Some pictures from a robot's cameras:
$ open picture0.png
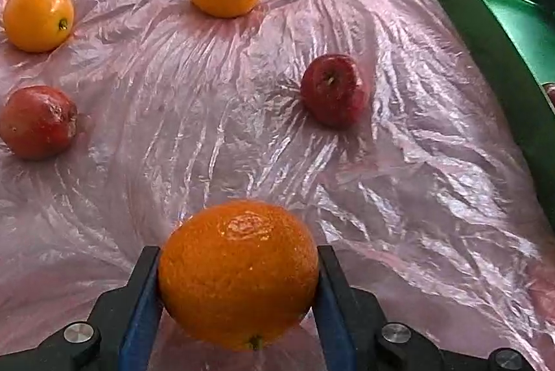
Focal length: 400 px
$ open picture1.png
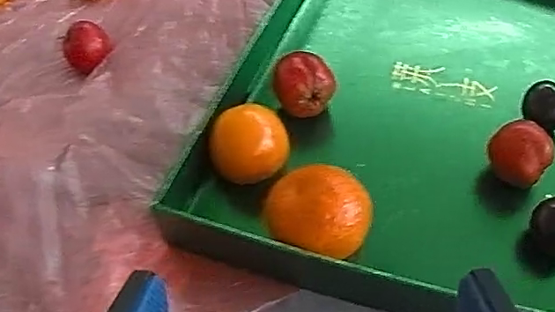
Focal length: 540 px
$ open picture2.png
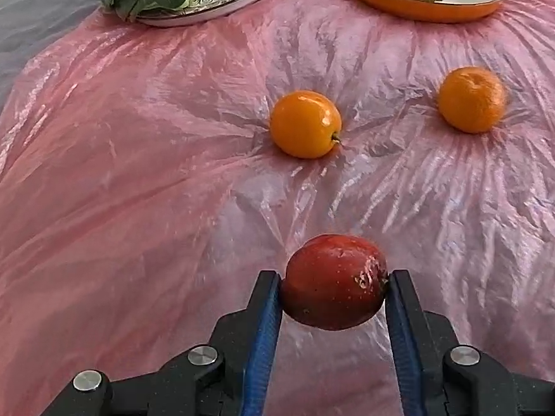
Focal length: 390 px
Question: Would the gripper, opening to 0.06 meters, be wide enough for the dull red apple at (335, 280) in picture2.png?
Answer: yes

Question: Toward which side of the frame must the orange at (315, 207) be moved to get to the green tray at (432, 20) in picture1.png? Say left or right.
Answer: right

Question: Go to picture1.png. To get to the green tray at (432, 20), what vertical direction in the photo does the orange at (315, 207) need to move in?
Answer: up

